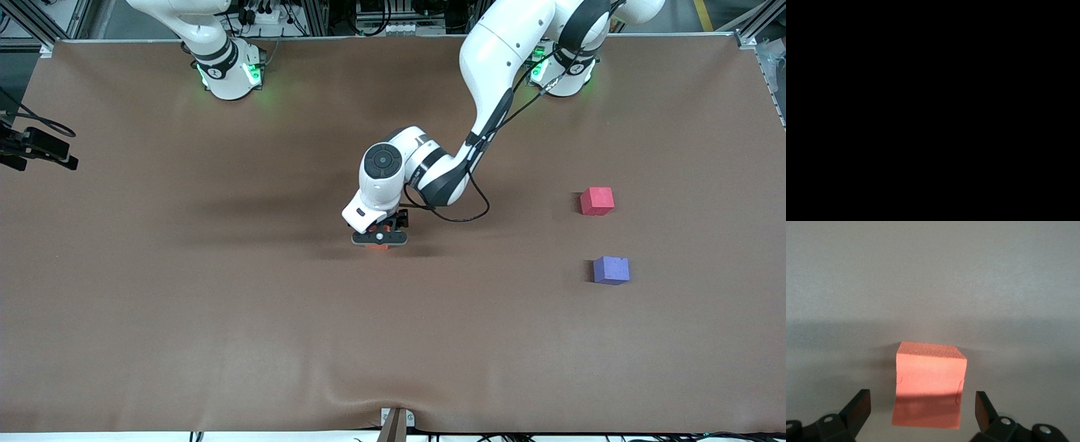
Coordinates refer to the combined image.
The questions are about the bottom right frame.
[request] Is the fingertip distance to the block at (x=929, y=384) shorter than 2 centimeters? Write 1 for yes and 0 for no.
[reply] 0
